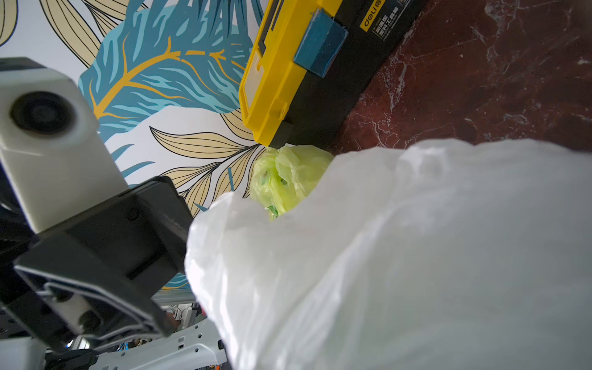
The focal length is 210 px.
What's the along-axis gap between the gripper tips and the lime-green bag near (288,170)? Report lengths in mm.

approximately 250 millimeters

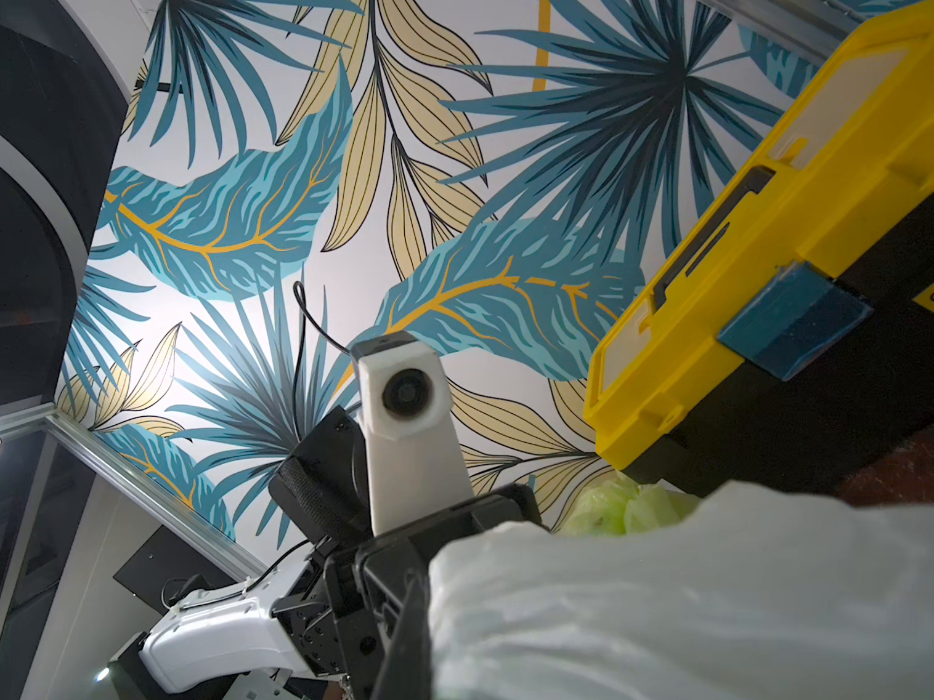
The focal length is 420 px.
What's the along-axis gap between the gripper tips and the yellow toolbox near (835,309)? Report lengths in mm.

approximately 198 millimeters

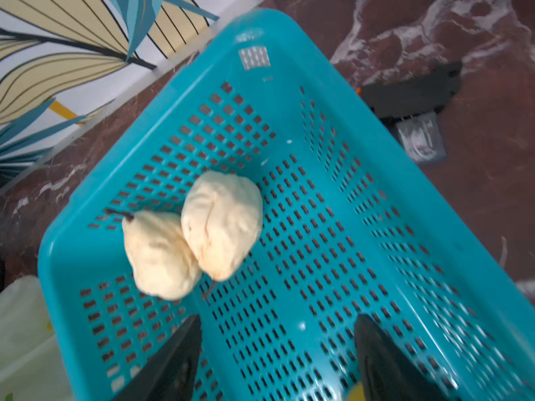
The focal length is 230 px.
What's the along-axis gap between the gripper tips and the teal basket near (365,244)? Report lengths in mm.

approximately 97 millimeters

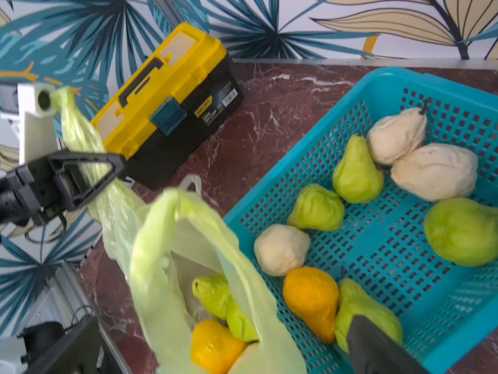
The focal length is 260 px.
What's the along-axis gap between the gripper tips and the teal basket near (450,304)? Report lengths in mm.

approximately 132 millimeters

